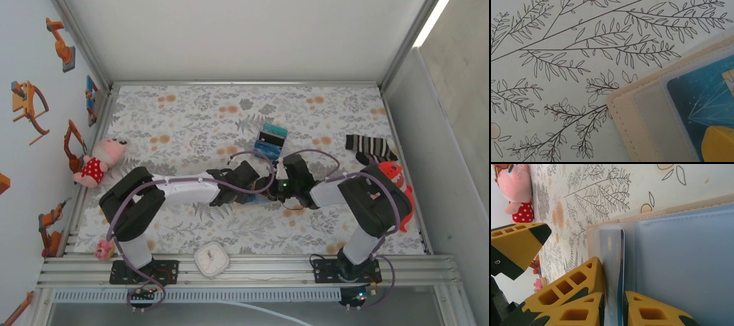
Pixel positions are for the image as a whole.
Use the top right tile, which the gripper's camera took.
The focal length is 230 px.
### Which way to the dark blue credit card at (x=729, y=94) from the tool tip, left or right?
right

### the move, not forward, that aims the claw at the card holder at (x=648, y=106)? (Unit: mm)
right by 27, then up by 2

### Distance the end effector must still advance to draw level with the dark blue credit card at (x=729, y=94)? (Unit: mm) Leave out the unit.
13

